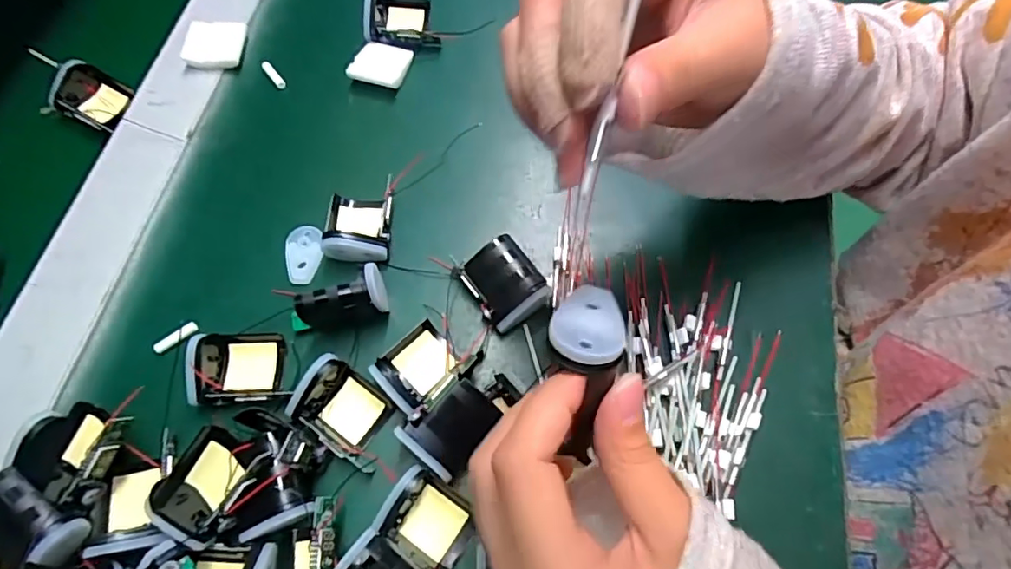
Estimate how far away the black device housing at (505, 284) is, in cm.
29.2
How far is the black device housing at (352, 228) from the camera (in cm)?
31.0
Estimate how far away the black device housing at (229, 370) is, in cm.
27.8
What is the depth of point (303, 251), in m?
0.31
